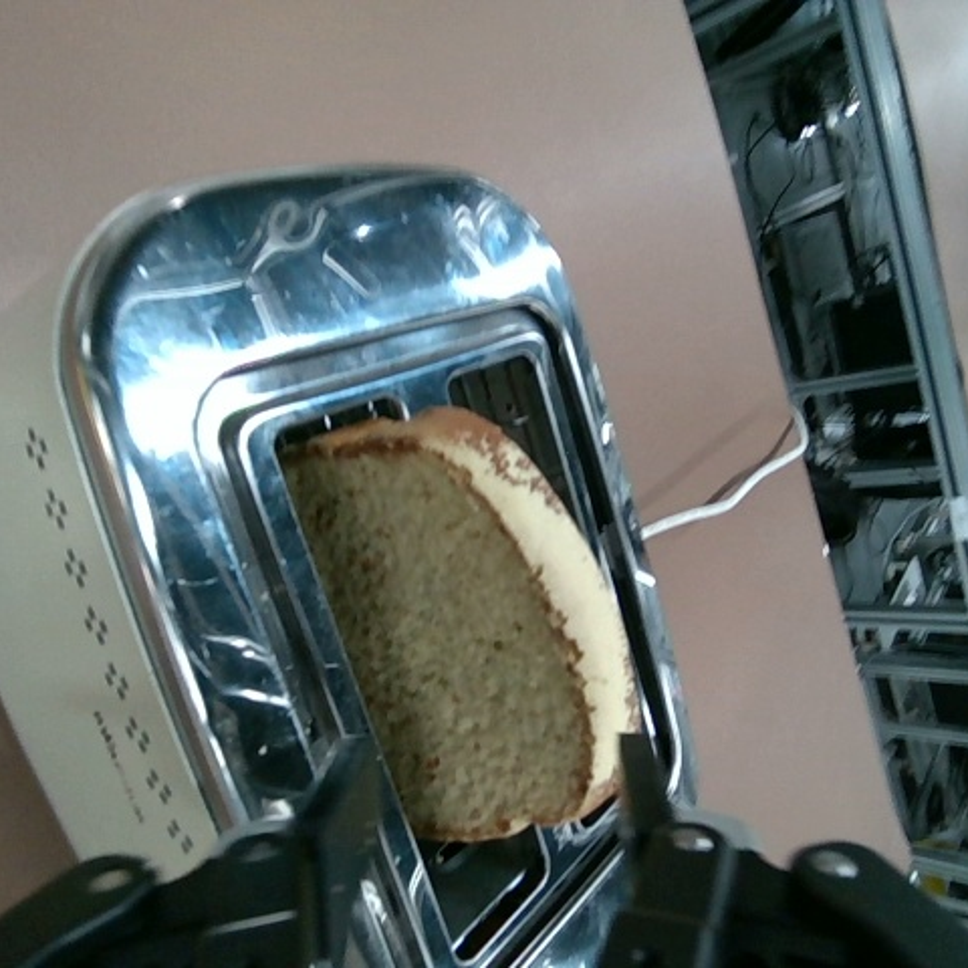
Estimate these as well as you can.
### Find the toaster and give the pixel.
144,364

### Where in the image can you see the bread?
466,646

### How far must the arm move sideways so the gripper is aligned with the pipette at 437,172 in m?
Can't see any pipette

